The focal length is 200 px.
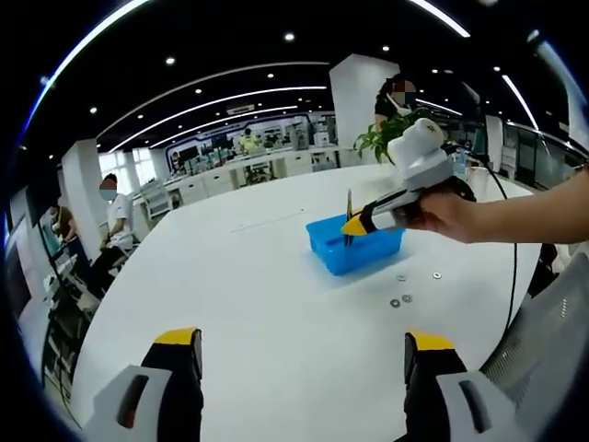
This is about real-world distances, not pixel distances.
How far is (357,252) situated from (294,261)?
129mm

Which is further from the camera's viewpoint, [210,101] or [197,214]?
[210,101]

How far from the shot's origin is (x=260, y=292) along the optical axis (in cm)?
31.7

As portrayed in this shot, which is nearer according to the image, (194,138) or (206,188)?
(206,188)

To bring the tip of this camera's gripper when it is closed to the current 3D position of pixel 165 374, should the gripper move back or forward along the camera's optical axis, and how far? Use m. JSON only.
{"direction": "back", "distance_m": 0.067}

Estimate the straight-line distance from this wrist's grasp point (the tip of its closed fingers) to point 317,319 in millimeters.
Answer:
150

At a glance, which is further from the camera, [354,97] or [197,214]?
[354,97]

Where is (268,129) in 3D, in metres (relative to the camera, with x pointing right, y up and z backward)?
(-1.026, 3.010, -4.722)

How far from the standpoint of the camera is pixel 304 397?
0.522 feet

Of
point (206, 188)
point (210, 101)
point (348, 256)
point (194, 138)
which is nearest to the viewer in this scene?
point (348, 256)

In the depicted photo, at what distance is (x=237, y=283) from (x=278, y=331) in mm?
140

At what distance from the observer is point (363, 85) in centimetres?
222.6

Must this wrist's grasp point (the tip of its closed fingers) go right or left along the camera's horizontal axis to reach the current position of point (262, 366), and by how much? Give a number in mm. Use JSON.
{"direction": "left", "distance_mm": 56}

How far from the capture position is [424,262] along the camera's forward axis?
0.318m

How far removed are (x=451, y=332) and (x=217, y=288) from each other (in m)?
0.394

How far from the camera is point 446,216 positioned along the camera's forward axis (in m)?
0.180

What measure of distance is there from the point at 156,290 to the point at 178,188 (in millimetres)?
2484

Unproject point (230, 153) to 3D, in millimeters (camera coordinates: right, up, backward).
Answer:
(-1957, 2220, -4485)

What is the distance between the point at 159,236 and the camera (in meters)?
0.629

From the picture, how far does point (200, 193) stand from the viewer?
2.276 meters

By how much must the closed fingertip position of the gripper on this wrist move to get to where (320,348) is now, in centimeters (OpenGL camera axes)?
(1.6, -7.9, -9.9)

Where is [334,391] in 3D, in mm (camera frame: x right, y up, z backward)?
(32, -166, -161)

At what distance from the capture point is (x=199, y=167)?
164.14 inches

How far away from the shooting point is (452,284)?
0.836 feet

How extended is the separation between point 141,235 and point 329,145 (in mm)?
3408

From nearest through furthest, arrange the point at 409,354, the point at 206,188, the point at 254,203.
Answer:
the point at 409,354 < the point at 254,203 < the point at 206,188

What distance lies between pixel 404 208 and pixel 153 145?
632.5 centimetres
